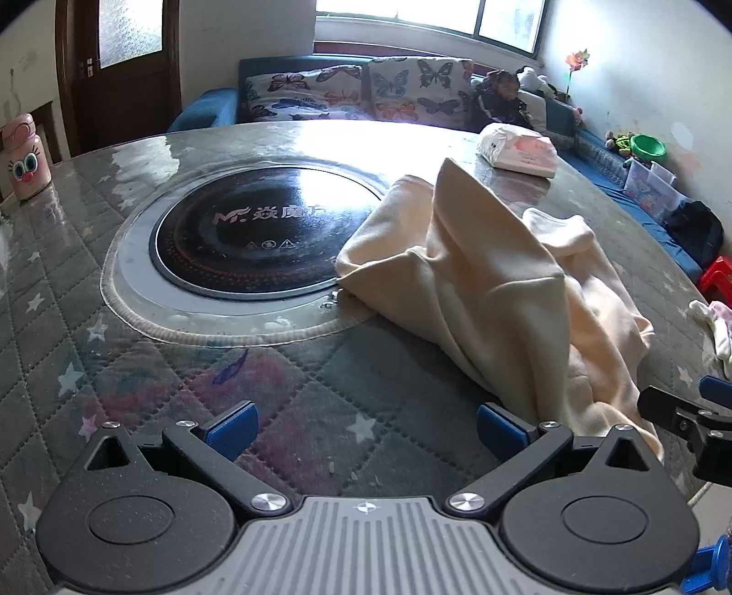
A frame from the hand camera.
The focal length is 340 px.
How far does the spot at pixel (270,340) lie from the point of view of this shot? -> 8.1 inches
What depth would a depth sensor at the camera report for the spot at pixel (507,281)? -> 7.2 inches
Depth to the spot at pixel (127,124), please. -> 59.1 inches
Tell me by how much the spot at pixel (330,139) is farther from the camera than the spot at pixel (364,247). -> 8.2 inches
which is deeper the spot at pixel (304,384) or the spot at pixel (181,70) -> the spot at pixel (181,70)
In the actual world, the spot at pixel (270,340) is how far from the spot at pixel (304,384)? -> 1.5 inches
